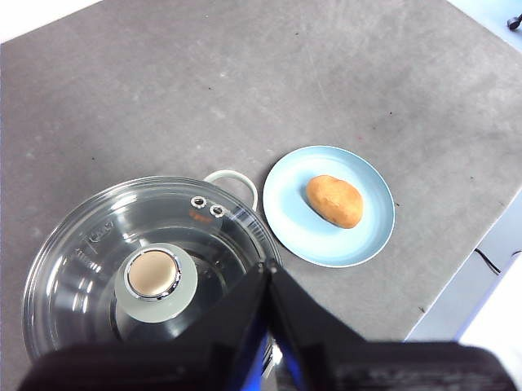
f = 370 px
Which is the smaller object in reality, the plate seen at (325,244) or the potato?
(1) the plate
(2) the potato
(2)
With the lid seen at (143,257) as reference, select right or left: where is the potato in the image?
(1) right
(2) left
(1)
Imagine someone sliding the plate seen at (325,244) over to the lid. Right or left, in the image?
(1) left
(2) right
(1)
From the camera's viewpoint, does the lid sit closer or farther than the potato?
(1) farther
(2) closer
(2)
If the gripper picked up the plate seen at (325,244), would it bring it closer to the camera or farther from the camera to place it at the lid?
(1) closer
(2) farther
(1)
